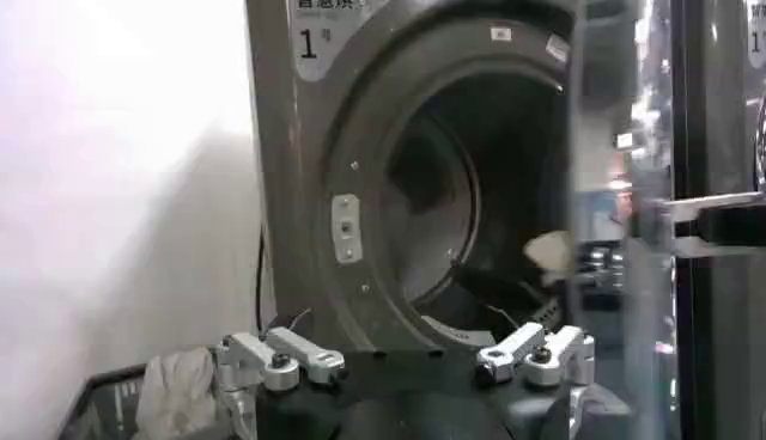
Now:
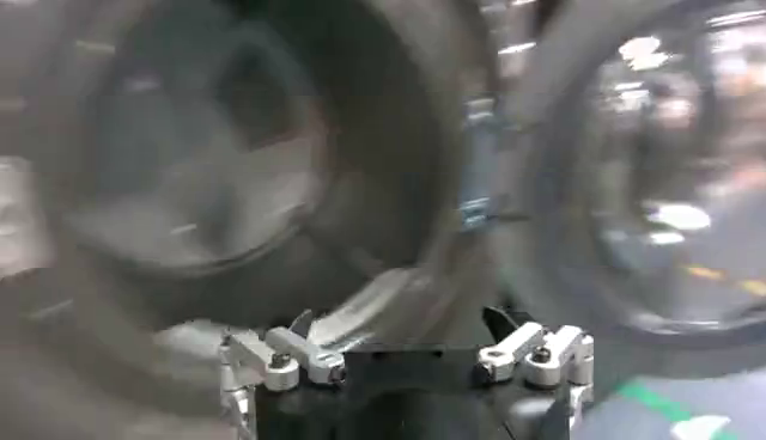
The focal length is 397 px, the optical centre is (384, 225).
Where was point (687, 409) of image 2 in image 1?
out of view
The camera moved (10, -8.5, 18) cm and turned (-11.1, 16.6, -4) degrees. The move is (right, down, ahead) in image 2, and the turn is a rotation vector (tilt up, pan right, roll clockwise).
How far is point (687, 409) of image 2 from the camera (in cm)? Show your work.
In image 1: out of view, so can't triangulate
Estimated depth ≈ 88.7 cm
